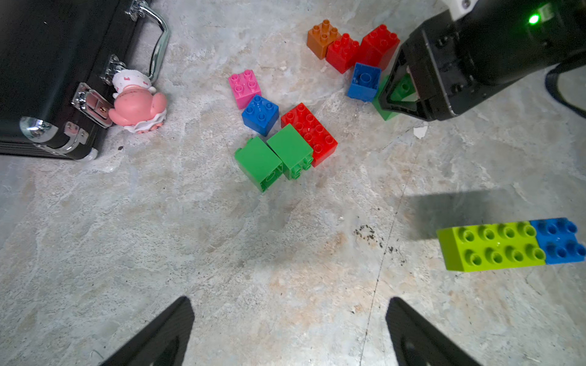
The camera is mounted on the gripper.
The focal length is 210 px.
Q: If a pointer landed on the pink brick at pixel x=245, y=87 when it was meant for the long lime brick at pixel x=495, y=245, which direction would correct it, left or right?
A: right
Q: If this photo were turned upside down, would the long lime brick at pixel x=495, y=245 show up to the left or right of the blue brick at pixel x=261, y=112?
A: left
Q: If you ran np.flipud on the photo, which side would the black case at pixel x=59, y=37 appear on, left or right?
A: left
Q: To focus on the blue brick at pixel x=261, y=112 instead of the long lime brick at pixel x=495, y=245, should a photographer set the lens farther or nearer?
A: farther
Q: If the gripper visits the pink brick at pixel x=245, y=87 and then comes home, is the homeward part of the trip rightward as seen from the wrist camera?
A: yes
